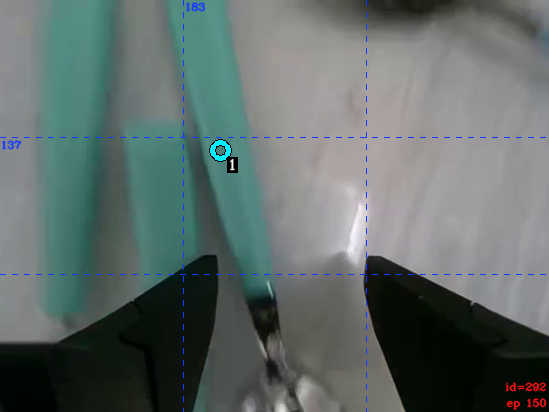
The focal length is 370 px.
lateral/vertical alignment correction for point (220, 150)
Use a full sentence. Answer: Before approaching point (220, 150), the arm must first move 2.2 cm left and 3.1 cm up.
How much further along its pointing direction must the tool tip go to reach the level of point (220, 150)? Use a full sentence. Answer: Along the tool axis, point (220, 150) sits beyond the tool tip by 2.0 cm.
